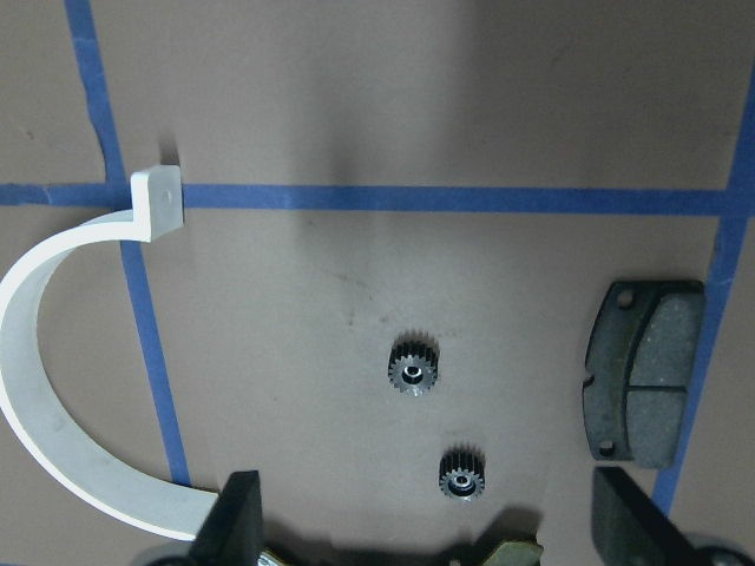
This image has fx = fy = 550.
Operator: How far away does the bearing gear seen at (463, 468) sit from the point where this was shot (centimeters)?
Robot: 25.8
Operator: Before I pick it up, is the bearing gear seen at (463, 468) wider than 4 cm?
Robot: No.
